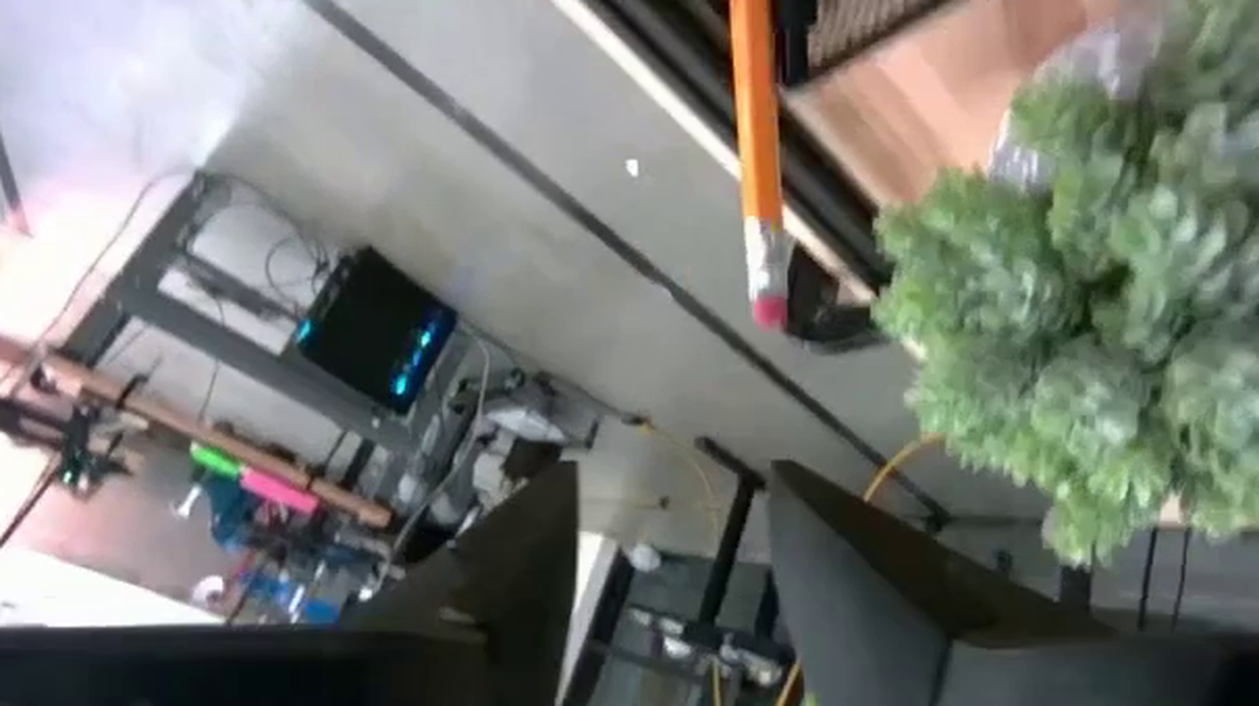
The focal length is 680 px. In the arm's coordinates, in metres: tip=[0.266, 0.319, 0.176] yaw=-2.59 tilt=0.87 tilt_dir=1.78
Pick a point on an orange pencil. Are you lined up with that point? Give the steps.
Orange pencil: at (753, 146)
Spot straight below the gripper: (765, 286)
Error right in the image ≈ -0.011 m
Error up in the image ≈ 0.013 m
Image right, in the arm's axes = (cos(yaw), sin(yaw)) = (cos(-2.59), sin(-2.59)) = (-0.852, -0.524)
Image up, in the arm's axes = (-sin(yaw), cos(yaw)) = (0.524, -0.852)
Move = error right * image right + error up * image up = -0.011 * (-0.852, -0.524) + 0.013 * (0.524, -0.852) = (0.016, -0.005) m
New position = tip + move = (0.266, 0.319) + (0.016, -0.005) = (0.282, 0.314) m
Distance to move = sqrt(0.016^2 + (-0.005)^2) = 0.017 m
Lined up (within 0.02 m)? 0.017 < 0.02, so yes
